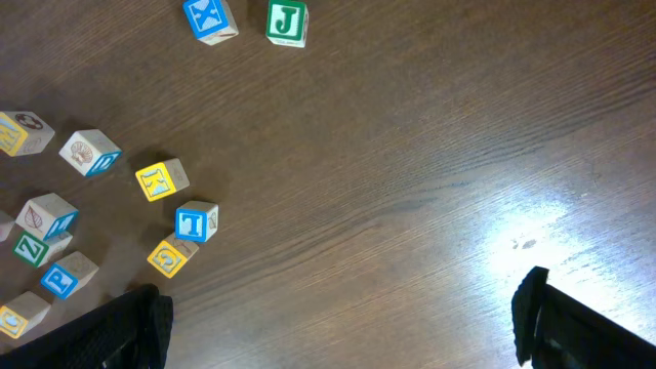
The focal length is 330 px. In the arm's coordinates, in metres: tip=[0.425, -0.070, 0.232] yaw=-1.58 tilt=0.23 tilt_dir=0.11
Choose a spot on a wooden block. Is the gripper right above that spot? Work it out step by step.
Wooden block: pixel (46, 216)
Going straight down, the gripper lands at: (333, 171)
Error right in the image ≈ -0.278 m
Error up in the image ≈ -0.042 m
Image right, in the arm's axes = (cos(yaw), sin(yaw)) = (cos(-1.58), sin(-1.58)) = (-0.009, -1.000)
Image up, in the arm's axes = (-sin(yaw), cos(yaw)) = (1.000, -0.009)
Move = error right * image right + error up * image up = -0.278 * (-0.009, -1.000) + (-0.042) * (1.000, -0.009) = (-0.039, 0.278) m
New position = tip + move = (0.425, -0.070) + (-0.039, 0.278) = (0.386, 0.208) m
Length of the move = sqrt((-0.039)^2 + 0.278^2) = 0.281 m
Lined up (within 0.02 m)? 0.281 >= 0.02, so no
